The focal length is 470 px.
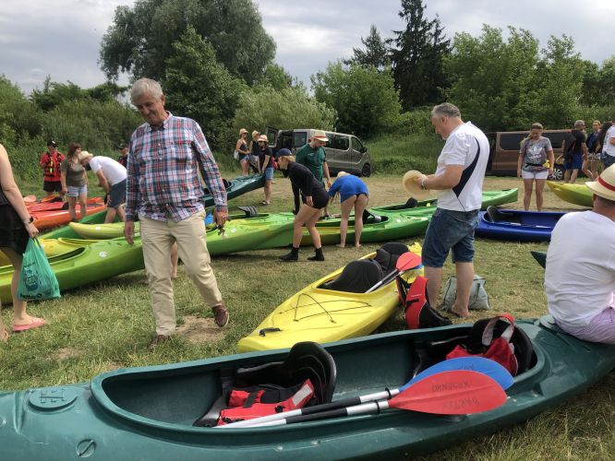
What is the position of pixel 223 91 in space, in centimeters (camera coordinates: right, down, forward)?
(-469, -780, 2614)

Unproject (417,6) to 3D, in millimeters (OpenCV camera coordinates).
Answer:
(11244, -22818, 47469)

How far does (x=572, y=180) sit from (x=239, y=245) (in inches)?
336

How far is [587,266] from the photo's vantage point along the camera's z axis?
2.52 m

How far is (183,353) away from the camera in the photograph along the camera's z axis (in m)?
3.44

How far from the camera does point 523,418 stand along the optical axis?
231 centimetres

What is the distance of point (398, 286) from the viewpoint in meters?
3.75

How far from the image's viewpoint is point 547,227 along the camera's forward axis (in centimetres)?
705

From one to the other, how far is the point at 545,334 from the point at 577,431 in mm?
538

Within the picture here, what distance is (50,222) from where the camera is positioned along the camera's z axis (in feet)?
28.3

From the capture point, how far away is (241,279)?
17.9 feet

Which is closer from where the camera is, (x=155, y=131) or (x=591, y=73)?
(x=155, y=131)

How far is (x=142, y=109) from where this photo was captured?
125 inches

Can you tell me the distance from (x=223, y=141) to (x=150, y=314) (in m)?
20.9

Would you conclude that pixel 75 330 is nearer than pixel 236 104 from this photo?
Yes

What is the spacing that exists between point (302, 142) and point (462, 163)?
41.4 feet

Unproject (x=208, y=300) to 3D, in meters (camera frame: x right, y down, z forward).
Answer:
(-0.80, 0.56, 3.75)

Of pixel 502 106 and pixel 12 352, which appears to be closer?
pixel 12 352

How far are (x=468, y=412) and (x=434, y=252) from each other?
71.1 inches

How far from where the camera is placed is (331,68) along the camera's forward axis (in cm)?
3034

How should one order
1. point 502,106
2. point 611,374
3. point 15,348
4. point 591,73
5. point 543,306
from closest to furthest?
point 611,374 → point 15,348 → point 543,306 → point 502,106 → point 591,73

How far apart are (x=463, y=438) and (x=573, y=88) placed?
894 inches

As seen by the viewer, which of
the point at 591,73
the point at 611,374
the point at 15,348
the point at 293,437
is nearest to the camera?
the point at 293,437
